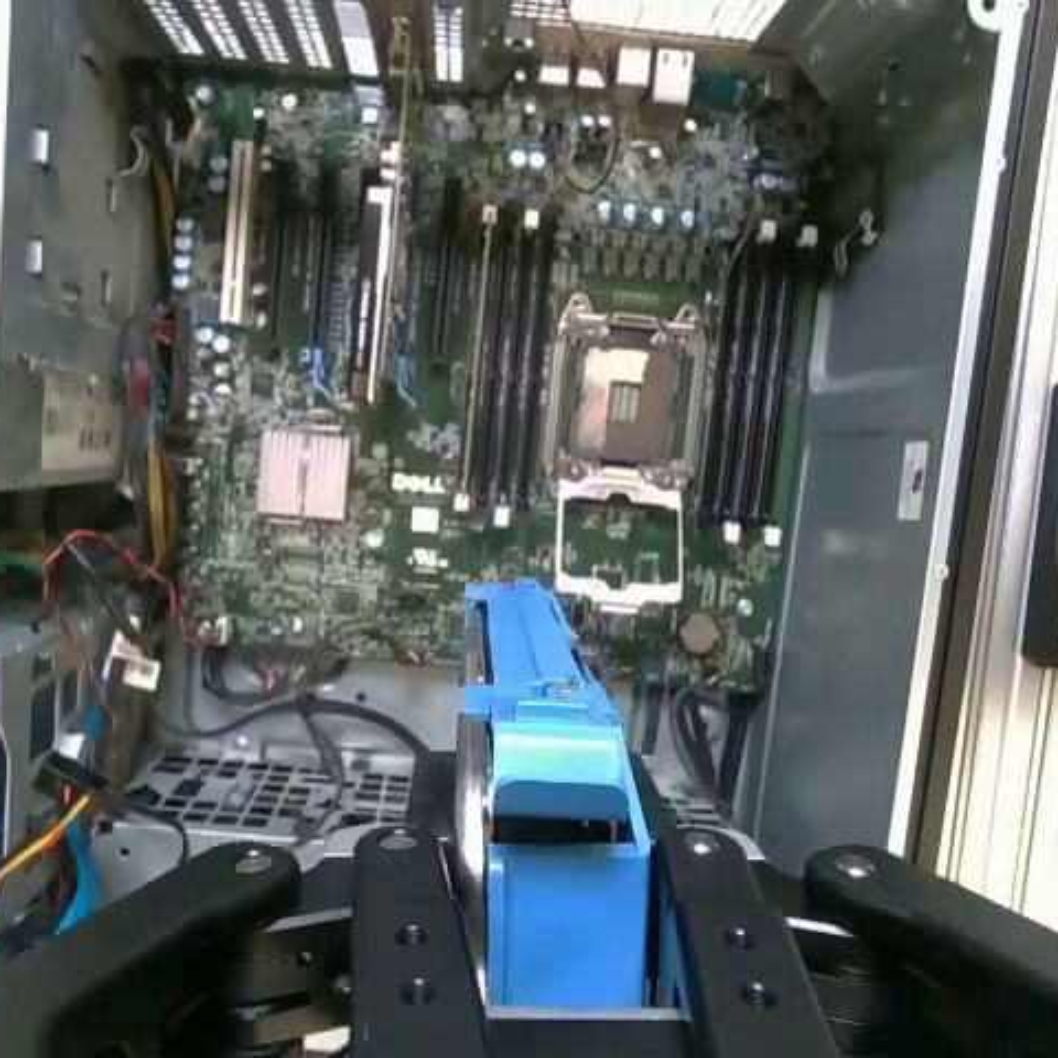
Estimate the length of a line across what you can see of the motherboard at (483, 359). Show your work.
True size ≈ 28.8 cm
Opposite edges: (458, 663), (507, 83)
Size in pixels = √((507 - 458)² + (663 - 83)²) = 582 px
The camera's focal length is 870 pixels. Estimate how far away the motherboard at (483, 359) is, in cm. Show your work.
Distance from the camera = focal length × true size / size in pixels = 870 × 28.8 / 582 = 43.1 cm
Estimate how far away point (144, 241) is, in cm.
40.5
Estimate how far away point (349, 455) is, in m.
0.428
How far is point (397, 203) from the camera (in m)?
0.359
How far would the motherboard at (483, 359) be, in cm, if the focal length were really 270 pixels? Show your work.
Distance from the camera = focal length × true size / size in pixels = 270 × 28.8 / 582 = 13.4 cm
